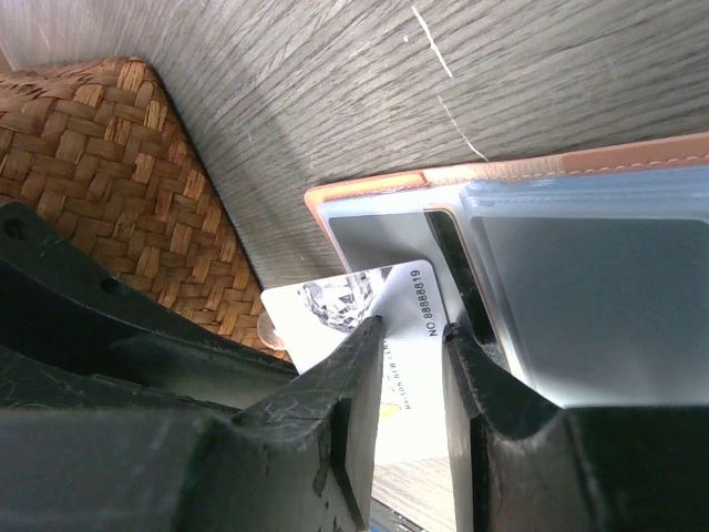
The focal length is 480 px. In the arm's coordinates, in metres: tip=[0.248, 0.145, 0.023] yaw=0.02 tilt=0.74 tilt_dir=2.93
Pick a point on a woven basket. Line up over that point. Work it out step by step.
Woven basket: at (72, 143)
Where the gripper would land: (411, 330)
Gap right in the picture: about -0.149 m
Gap up in the picture: about 0.027 m
Picture right, in the arm's axes = (cos(yaw), sin(yaw)) = (cos(0.02), sin(0.02)) = (1.000, 0.020)
Picture up, in the arm's axes = (-sin(yaw), cos(yaw)) = (-0.020, 1.000)
Move = gap right * picture right + gap up * picture up = -0.149 * (1.000, 0.020) + 0.027 * (-0.020, 1.000) = (-0.150, 0.024) m
New position = tip + move = (0.248, 0.145) + (-0.150, 0.024) = (0.098, 0.169) m
Distance to move = sqrt((-0.150)^2 + 0.024^2) = 0.152 m
Lined up before moving (within 0.02 m)? 0.152 >= 0.02, so no
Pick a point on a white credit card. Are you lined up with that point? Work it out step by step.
White credit card: at (317, 309)
Where the gripper would land: (411, 330)
Gap right in the picture: about -0.024 m
Gap up in the picture: about 0.005 m
Picture right, in the arm's axes = (cos(yaw), sin(yaw)) = (cos(0.02), sin(0.02)) = (1.000, 0.020)
Picture up, in the arm's axes = (-sin(yaw), cos(yaw)) = (-0.020, 1.000)
Move = gap right * picture right + gap up * picture up = -0.024 * (1.000, 0.020) + 0.005 * (-0.020, 1.000) = (-0.024, 0.005) m
New position = tip + move = (0.248, 0.145) + (-0.024, 0.005) = (0.224, 0.150) m
Distance to move = sqrt((-0.024)^2 + 0.005^2) = 0.025 m
Lined up (within 0.02 m)? 0.025 >= 0.02, so no
